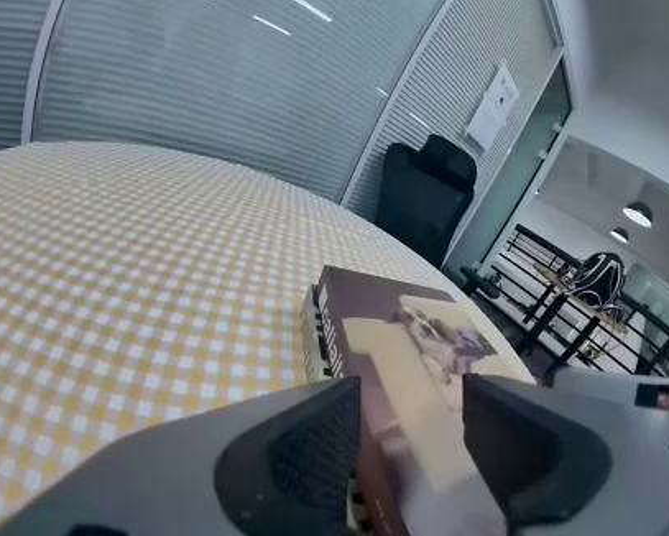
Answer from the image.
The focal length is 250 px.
- the surface at (375,171) distance to camera: 1.04 meters.
- farther of the surface at (214,405) and the cover at pixel (410,456): The surface at (214,405).
- sensor-to-surface at (400,175) distance: 0.99 meters.
- lens-to-surface at (567,313) distance: 1.82 meters.
- estimated 3D distance, the cover at pixel (410,456) to the surface at (567,313): 2.91 meters.
- depth reading for the surface at (426,239): 1.13 meters.
- the surface at (400,175) / the surface at (181,336) distance: 0.99 meters.
- the surface at (181,336) distance to camera: 0.20 meters.
